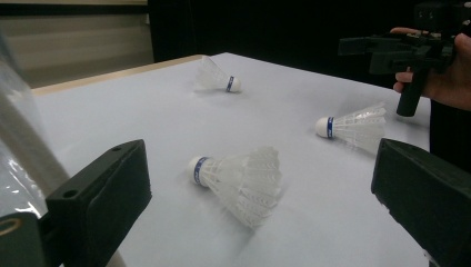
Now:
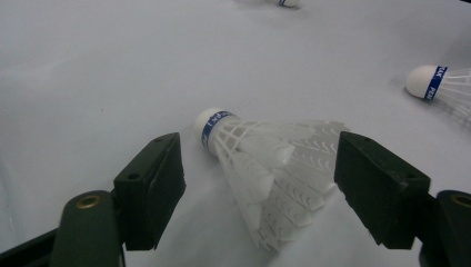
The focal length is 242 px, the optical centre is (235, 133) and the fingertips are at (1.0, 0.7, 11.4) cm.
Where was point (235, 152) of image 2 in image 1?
[216, 183]
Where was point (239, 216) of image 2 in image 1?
[228, 216]
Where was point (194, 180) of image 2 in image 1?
[191, 203]
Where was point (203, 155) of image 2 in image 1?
[196, 187]
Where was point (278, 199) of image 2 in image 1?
[248, 205]
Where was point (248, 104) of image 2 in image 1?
[219, 152]
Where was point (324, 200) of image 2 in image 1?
[277, 201]
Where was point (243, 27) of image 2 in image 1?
[205, 108]
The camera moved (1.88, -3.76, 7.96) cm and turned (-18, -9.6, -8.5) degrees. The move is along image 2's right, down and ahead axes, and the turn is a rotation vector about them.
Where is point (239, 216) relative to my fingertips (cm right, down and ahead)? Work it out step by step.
Same point in image 1: (228, 216)
Lens distortion: small
With the camera's turn undone = (228, 216) rotated by (18, 9.6, 8.5) degrees = (262, 138)
Shift in y = 138 - 216 = -78 px
Pixels from centre = 138 - 133 = 5 px
Depth = (focal length * move down - pixels from centre * move ahead) / shift = (242 * (-3.76) - 5 * 7.96) / (-78) = (-909.92 - 39.8) / (-78) = -949.72 / (-78) = 12.2 cm
Right of the camera = (x - centre x) * depth / focal length = (239 - 235) * 12.2 / 242 = 0.2 cm
Down from the camera = (y - centre y) * depth / focal length = (216 - 133) * 12.2 / 242 = 4.2 cm
Offset = (right, down, depth) - fingertips = (0.2, 4.2, 12.2) - (1.0, 0.7, 11.4) = (-0.8, 3.5, 0.8) cm
Between the fingers? no
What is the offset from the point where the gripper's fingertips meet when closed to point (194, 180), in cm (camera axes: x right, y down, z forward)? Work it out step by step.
Same point in image 1: (191, 203)
Lens distortion: small
With the camera's turn undone = (191, 203) rotated by (18, 9.6, 8.5) degrees = (229, 121)
Shift in y = 121 - 180 = -59 px
Pixels from centre = 121 - 133 = -12 px
Depth = (focal length * move down - pixels from centre * move ahead) / shift = (242 * (-3.76) - (-12) * 7.96) / (-59) = (-909.92 - (-95.52)) / (-59) = -814.4 / (-59) = 13.8 cm
Right of the camera = (x - centre x) * depth / focal length = (194 - 235) * 13.8 / 242 = -2.3 cm
Down from the camera = (y - centre y) * depth / focal length = (180 - 133) * 13.8 / 242 = 2.7 cm
Offset = (right, down, depth) - fingertips = (-2.3, 2.7, 13.8) - (1.0, 0.7, 11.4) = (-3.3, 2.0, 2.4) cm
Between the fingers? no
